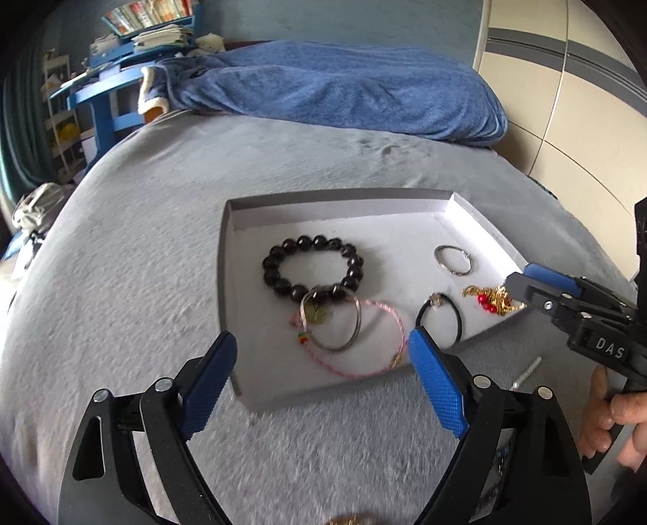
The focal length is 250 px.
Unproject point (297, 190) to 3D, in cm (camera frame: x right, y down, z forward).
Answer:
(-3.5, -10.4, 32.4)

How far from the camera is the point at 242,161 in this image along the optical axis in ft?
1.238

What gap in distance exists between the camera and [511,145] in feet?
3.654

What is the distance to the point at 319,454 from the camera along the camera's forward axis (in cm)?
11.4

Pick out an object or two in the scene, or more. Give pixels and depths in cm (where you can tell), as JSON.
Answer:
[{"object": "blue blanket", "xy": [344, 89], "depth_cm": 65.9}, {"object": "black bead bracelet", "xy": [311, 267]}, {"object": "white tray", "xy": [235, 250]}, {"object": "thin silver ring bangle", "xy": [454, 261]}, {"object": "pink cord bracelet", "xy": [364, 343]}, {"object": "gold charm", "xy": [314, 313], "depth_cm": 18.1}]

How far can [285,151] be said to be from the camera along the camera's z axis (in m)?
0.426

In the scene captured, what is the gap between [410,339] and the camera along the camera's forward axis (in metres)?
0.109

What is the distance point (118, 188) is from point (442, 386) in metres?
0.454

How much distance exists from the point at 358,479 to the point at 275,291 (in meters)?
0.144

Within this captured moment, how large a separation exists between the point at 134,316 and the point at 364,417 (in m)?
0.188

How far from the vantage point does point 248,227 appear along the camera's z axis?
248 millimetres

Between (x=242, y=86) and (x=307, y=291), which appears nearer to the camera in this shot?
(x=307, y=291)

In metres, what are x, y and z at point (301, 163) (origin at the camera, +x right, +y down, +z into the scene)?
(-0.036, -0.172, 0.388)

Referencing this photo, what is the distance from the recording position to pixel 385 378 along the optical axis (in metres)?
0.139

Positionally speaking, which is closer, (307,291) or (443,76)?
(307,291)

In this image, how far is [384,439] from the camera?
12.2cm

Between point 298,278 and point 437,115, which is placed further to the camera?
point 437,115

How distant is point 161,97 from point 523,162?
5.986 feet
